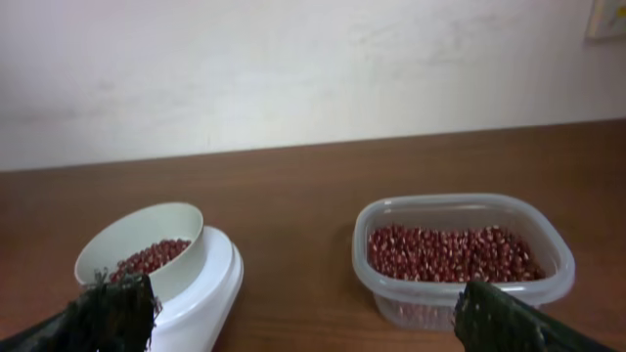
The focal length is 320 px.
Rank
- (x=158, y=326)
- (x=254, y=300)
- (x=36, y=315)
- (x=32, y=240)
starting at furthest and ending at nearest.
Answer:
(x=32, y=240)
(x=36, y=315)
(x=254, y=300)
(x=158, y=326)

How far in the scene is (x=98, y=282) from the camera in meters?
0.298

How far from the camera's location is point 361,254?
10.47 inches

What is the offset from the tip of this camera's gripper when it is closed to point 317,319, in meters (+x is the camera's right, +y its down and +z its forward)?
(0.007, 0.103, 0.208)

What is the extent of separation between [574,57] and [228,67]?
591 millimetres

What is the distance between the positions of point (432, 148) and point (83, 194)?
26.64 inches

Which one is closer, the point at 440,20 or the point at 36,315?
the point at 36,315

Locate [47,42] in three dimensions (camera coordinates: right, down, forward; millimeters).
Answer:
(-527, -267, 631)

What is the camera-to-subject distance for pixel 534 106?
0.554 metres

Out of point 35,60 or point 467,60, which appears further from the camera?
point 35,60

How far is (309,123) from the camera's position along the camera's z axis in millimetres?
635

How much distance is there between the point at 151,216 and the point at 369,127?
41.9cm

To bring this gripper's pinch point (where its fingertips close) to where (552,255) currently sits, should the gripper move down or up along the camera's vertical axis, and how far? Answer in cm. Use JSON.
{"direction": "down", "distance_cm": 2.6}

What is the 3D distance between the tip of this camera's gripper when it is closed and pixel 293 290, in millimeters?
259

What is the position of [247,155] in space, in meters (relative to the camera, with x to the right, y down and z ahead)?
(-0.129, -0.040, 0.658)

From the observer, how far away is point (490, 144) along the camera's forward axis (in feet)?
1.766

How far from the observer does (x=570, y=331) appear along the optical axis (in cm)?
6.2

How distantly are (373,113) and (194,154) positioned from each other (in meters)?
0.397

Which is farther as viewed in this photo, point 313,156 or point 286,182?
point 313,156

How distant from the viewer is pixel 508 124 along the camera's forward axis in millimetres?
577

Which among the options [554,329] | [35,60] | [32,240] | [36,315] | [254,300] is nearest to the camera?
[554,329]

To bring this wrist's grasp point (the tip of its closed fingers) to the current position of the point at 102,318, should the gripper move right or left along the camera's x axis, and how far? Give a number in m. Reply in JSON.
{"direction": "left", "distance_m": 0.047}

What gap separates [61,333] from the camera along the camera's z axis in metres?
0.061

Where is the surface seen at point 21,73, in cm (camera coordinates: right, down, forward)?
(-62.0, -21.8, 67.4)

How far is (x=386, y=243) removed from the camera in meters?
0.302

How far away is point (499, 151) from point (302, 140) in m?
0.355

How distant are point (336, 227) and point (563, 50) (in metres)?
0.468
